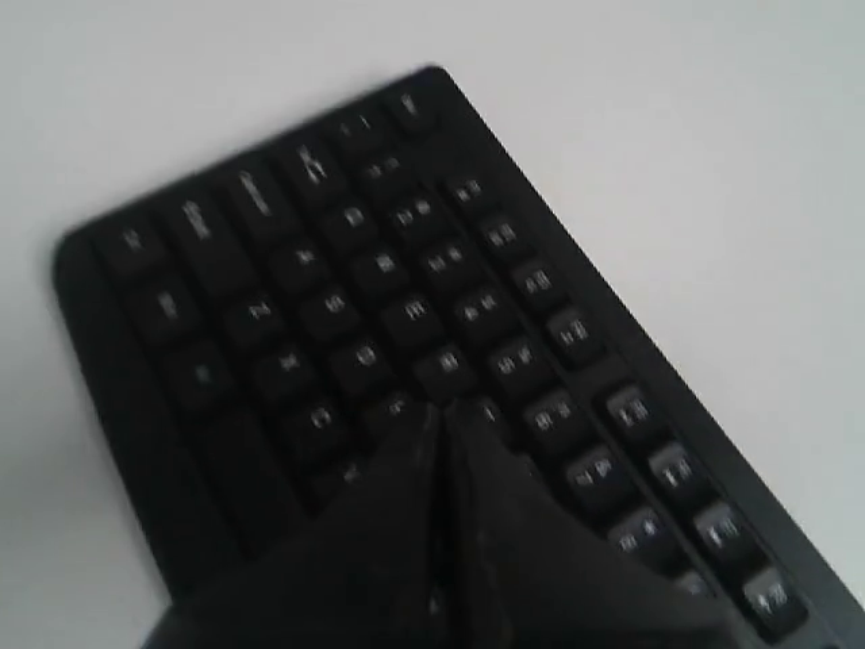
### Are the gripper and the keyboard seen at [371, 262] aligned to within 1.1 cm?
no

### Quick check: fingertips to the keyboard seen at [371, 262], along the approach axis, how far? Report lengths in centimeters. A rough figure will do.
9

